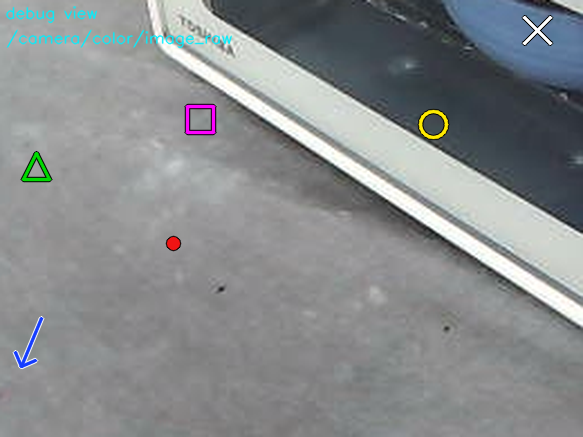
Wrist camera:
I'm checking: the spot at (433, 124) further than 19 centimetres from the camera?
Yes.
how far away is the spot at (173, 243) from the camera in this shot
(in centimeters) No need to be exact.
Approximately 48 centimetres.
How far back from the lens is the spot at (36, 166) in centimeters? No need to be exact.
Approximately 52 centimetres.
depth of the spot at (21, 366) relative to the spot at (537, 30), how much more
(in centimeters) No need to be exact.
Approximately 9 centimetres.
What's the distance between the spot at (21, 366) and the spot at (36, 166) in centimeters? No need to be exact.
Approximately 13 centimetres.
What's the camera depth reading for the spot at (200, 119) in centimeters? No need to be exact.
Approximately 53 centimetres.
